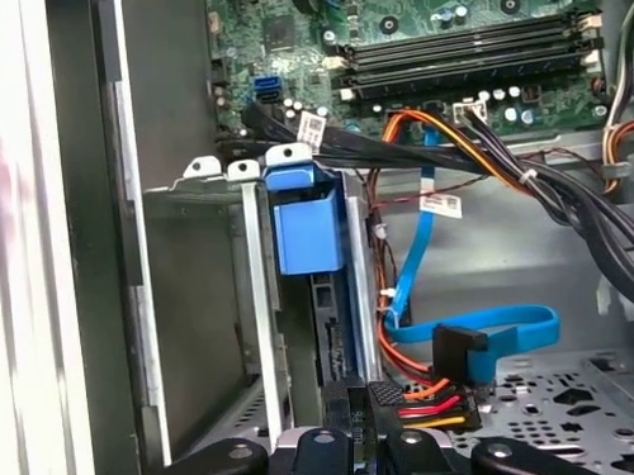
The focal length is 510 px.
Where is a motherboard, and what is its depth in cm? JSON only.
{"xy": [356, 12], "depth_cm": 32.2}
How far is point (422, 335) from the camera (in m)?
0.226
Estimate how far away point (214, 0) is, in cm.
33.8
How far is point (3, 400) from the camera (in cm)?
38.5
